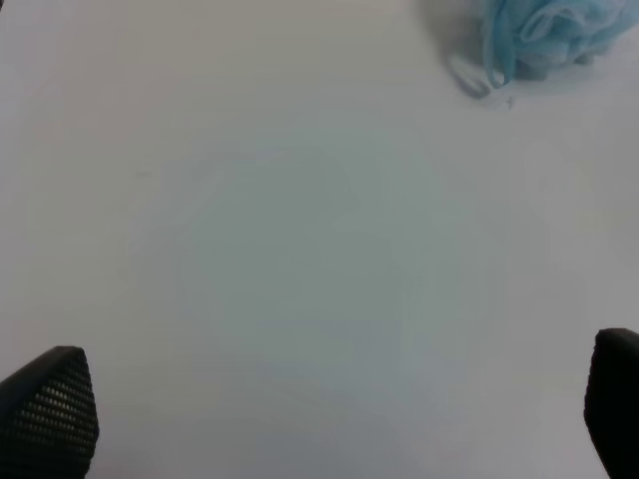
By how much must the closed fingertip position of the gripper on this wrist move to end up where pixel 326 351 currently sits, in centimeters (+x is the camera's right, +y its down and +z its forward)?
(-0.1, 4.2, 26.2)

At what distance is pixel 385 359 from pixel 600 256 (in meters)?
0.167

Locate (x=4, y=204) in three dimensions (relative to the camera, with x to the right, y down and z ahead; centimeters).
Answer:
(-22.8, -2.6, 44.0)

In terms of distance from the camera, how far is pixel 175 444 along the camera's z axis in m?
0.352

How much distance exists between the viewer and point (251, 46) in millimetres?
530

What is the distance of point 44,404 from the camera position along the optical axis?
3.98 inches

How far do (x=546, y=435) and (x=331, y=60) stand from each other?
13.27 inches

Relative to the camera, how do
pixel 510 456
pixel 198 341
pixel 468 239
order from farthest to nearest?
pixel 468 239 > pixel 198 341 > pixel 510 456

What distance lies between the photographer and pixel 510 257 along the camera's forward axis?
418mm

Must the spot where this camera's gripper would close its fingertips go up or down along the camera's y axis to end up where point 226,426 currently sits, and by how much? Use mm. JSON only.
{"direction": "down", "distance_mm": 81}

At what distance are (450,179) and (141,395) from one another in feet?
0.858

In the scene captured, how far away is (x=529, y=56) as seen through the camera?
18.99 inches

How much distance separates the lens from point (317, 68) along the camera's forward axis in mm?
516

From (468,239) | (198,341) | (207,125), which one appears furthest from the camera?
(207,125)

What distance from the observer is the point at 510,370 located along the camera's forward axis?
14.80 inches

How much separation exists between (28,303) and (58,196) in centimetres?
8.6

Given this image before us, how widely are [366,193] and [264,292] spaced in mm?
109

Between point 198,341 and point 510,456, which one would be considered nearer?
point 510,456

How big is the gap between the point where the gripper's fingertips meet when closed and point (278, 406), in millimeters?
256

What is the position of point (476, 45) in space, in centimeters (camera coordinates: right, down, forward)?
(13.3, -16.9, 53.1)

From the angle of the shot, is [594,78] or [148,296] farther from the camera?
[594,78]

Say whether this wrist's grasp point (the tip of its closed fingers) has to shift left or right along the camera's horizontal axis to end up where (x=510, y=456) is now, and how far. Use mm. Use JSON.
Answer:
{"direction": "right", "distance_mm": 103}

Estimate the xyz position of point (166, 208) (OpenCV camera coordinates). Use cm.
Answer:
(-11.2, -2.4, 43.9)

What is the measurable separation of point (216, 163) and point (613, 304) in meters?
0.294

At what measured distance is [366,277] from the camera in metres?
0.410

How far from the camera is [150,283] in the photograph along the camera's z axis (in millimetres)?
407

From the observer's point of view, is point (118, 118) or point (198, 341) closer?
point (198, 341)
